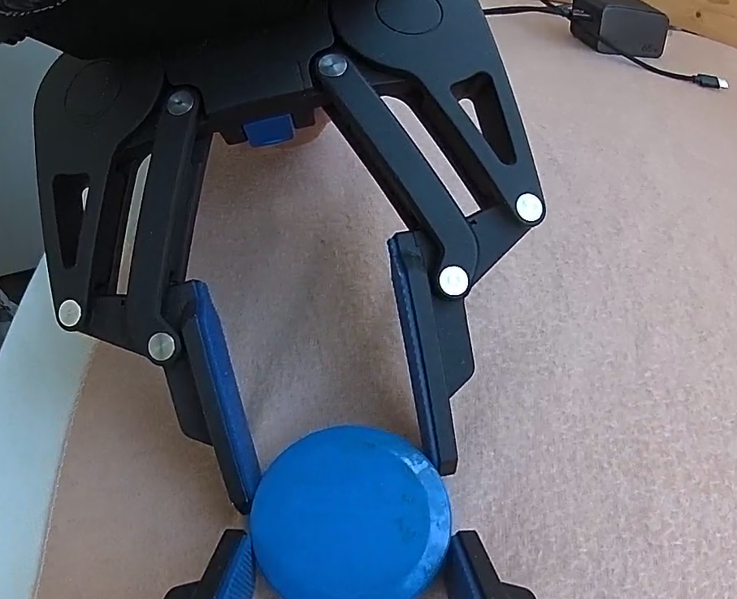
1. I need to know which is nearer the camera, the surface at (86, 153) or the surface at (617, 362).
surface at (86, 153)
2. Depth to the disc at (349, 523), please. (in millimetres) Just the number.
109
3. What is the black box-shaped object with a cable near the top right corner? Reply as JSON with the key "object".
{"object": "power adapter"}
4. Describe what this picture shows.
A black robotic gripper with blue finger pads reaches over a beige fabric-like surface toward a round blue object, with a second pair of finger tips at the bottom edge and a black power adapter with a cable in the background.
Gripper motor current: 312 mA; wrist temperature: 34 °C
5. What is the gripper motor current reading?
The gripper motor current is 312 mA.
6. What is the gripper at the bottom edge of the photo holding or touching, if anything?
A round blue object
